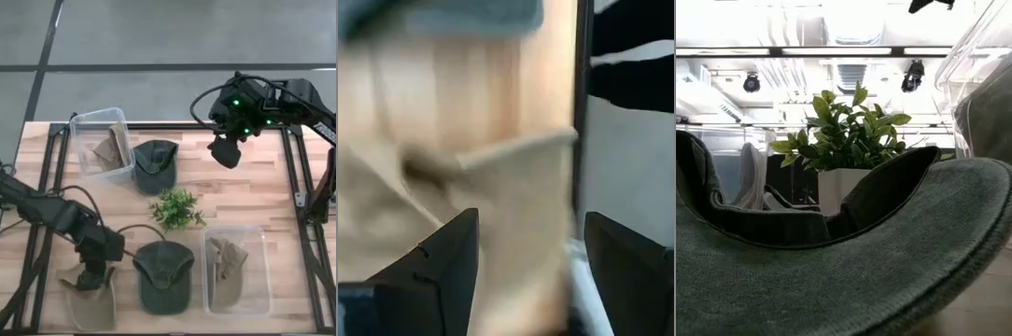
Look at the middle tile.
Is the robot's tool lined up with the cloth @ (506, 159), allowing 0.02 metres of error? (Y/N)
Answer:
N
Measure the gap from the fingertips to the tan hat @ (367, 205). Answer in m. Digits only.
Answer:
0.159
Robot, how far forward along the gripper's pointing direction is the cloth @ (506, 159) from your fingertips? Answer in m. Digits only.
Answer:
0.173
